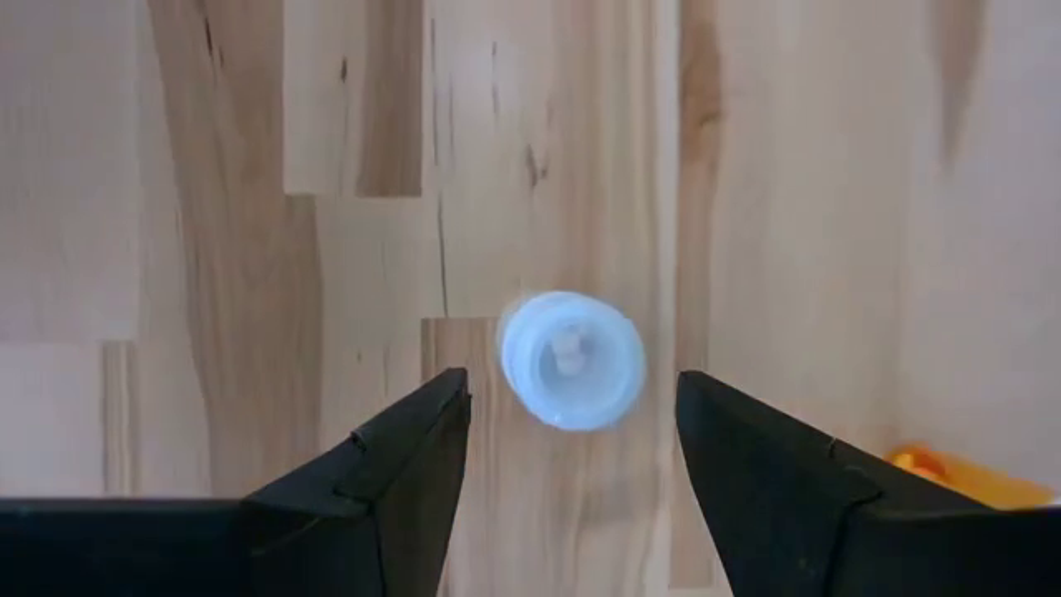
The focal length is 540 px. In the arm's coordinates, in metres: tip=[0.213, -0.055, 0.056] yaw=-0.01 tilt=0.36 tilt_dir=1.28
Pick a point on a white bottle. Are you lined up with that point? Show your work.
White bottle: at (569, 340)
Spot straight below the gripper: (542, 358)
Error right in the image ~ 0.010 m
Error up in the image ~ 0.005 m
Image right, in the arm's axes = (cos(yaw), sin(yaw)) = (cos(-0.01), sin(-0.01)) = (1.000, -0.010)
Image up, in the arm's axes = (-sin(yaw), cos(yaw)) = (0.010, 1.000)
Move = error right * image right + error up * image up = 0.010 * (1.000, -0.010) + 0.005 * (0.010, 1.000) = (0.010, 0.005) m
New position = tip + move = (0.213, -0.055) + (0.010, 0.005) = (0.223, -0.050) m
Length of the move = sqrt(0.010**2 + 0.005**2) = 0.011 m
Lined up (within 0.02 m)? 0.011 < 0.02, so yes
